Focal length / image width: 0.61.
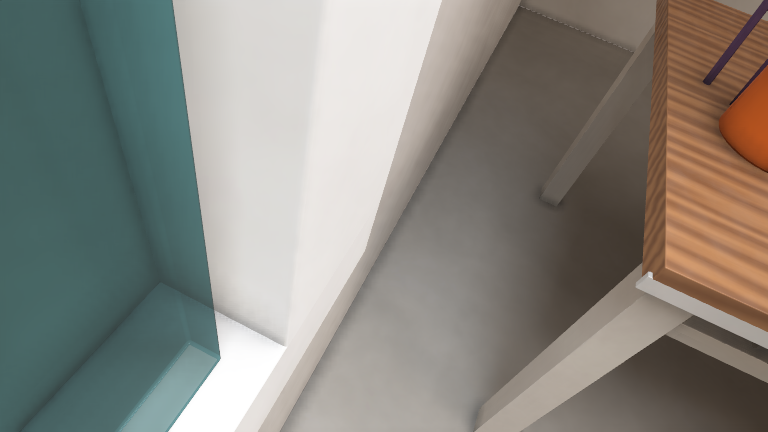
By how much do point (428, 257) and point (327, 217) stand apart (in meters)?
1.324

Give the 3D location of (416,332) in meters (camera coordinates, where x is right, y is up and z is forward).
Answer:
(0.091, -0.327, 1.337)

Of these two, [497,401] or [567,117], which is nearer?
[497,401]

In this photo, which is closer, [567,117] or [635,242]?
[635,242]

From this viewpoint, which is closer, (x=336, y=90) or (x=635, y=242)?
(x=336, y=90)

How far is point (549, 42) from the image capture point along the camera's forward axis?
8.599 ft

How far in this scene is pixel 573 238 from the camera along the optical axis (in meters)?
1.700

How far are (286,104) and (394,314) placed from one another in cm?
126.4

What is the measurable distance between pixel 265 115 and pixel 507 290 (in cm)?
144.2

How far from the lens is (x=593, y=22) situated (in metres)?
2.742

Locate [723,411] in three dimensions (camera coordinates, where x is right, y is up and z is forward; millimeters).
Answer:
(986, -568, 1381)

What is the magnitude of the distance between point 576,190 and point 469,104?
1.927 ft

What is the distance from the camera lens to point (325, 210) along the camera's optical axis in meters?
0.196

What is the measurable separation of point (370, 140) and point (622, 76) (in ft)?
4.676

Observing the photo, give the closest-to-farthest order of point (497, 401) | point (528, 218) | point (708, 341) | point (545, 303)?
point (708, 341) → point (497, 401) → point (545, 303) → point (528, 218)

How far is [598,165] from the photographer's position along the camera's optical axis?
2004 millimetres

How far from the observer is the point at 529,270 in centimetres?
156.4

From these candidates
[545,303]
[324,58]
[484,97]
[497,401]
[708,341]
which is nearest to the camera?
[324,58]

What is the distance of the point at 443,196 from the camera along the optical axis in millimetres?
1698

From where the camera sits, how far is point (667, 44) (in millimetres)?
1018

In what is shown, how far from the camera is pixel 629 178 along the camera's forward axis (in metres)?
1.992

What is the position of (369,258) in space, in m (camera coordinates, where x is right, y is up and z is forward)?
(-0.038, -0.113, 1.259)

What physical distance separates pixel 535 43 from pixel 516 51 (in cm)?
18.2
